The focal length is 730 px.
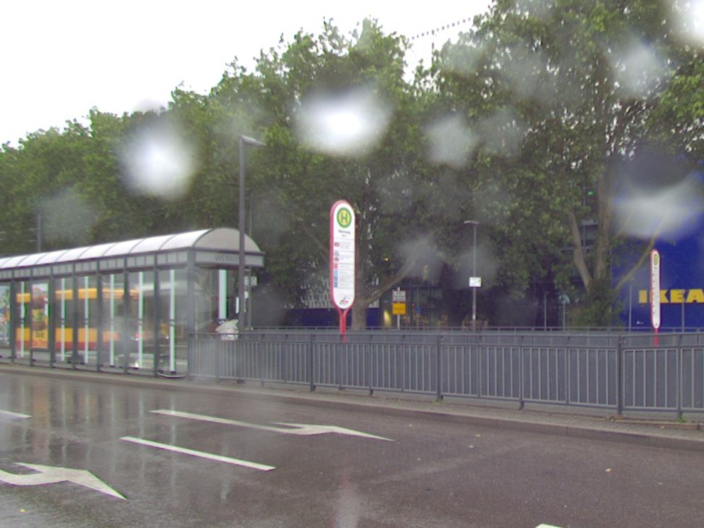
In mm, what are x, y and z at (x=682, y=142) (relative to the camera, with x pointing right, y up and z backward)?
(12468, 4488, -26491)

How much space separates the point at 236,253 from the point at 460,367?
7.52 m

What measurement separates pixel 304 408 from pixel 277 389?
65.9 inches

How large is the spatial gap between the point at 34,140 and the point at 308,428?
62634 millimetres

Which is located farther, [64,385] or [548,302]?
[548,302]

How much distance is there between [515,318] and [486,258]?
558 inches

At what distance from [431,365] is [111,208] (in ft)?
164

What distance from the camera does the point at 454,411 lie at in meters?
9.52

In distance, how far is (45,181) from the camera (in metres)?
61.7

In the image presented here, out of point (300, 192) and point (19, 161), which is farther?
point (19, 161)

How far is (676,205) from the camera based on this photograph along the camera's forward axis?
99.7ft

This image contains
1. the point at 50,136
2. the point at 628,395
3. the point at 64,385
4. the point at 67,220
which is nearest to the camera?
the point at 628,395

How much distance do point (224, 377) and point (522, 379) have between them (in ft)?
22.3

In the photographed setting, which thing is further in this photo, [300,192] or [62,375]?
[300,192]

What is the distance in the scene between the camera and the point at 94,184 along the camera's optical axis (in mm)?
59024

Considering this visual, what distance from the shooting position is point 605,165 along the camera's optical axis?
110 ft

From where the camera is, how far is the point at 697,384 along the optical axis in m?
7.50

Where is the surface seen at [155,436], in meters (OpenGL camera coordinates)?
(-4.12, -3.59, -16.09)

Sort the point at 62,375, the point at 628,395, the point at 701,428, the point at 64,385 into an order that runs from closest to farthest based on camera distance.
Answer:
the point at 701,428
the point at 628,395
the point at 64,385
the point at 62,375

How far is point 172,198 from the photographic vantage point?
47.7m

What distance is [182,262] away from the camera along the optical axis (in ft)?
50.9

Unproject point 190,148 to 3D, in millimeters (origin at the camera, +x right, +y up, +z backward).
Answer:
(-8526, 5990, -41197)

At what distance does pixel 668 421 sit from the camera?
7.64m
